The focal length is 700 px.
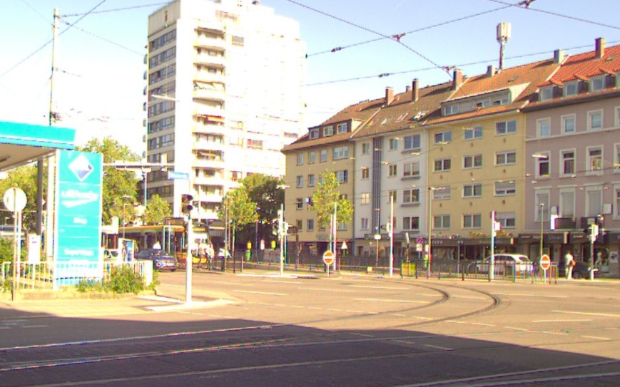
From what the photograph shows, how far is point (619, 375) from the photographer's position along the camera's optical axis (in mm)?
8518

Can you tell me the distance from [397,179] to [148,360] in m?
72.2

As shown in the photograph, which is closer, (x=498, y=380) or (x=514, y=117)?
(x=498, y=380)

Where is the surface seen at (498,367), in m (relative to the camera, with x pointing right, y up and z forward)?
(2.13, -1.96, 8.62)

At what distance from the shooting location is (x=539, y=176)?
221 ft

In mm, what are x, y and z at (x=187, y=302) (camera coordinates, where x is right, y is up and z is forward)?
(-3086, -2659, 17452)

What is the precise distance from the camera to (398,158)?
7923cm

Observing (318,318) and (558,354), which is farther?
(318,318)

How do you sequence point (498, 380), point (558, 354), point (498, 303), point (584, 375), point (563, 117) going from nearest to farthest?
point (498, 380)
point (584, 375)
point (558, 354)
point (498, 303)
point (563, 117)

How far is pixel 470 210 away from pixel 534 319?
58902 mm

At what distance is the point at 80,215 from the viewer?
19056 millimetres

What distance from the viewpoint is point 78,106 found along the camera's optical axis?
2950 centimetres

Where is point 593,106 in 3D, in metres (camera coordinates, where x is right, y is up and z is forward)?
(22.77, 6.75, 64.36)

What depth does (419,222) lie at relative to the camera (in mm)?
76622

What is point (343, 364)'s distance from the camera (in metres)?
8.17

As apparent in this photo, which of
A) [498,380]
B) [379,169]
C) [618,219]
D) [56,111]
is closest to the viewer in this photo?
[498,380]

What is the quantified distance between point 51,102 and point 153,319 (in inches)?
848

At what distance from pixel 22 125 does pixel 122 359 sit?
655 inches

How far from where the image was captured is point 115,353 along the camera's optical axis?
8150 mm

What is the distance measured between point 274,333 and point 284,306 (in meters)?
5.49

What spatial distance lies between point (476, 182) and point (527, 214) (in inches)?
234

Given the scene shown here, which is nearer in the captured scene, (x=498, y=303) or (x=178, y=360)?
(x=178, y=360)

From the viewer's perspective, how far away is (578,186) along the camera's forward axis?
64.6 meters
